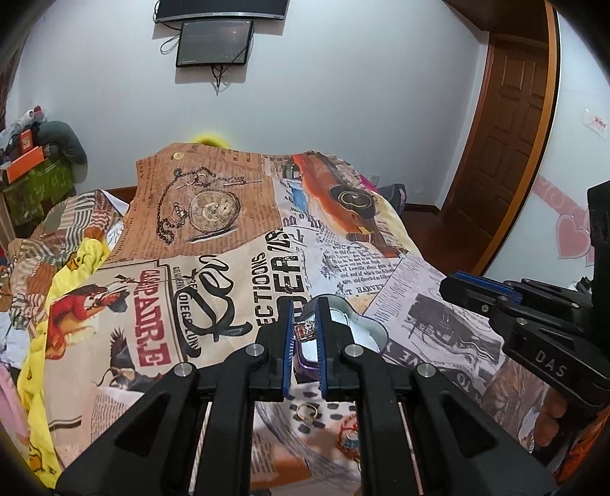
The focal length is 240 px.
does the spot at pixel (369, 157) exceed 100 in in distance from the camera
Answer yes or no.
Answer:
No.
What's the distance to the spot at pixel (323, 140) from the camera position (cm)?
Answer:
142.2 cm.
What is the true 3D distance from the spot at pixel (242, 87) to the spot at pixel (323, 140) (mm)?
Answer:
625 mm.
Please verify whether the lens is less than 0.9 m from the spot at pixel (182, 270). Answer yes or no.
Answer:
Yes.
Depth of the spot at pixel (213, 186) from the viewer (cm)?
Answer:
56.2 cm.
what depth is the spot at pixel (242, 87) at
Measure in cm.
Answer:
107.0 cm.
